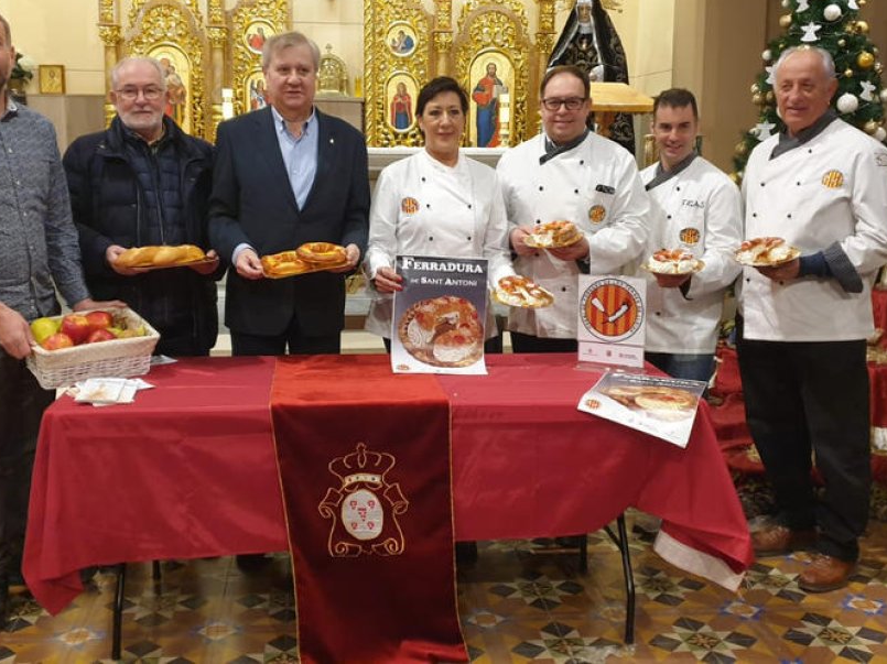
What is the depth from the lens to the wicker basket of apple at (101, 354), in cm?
260.2
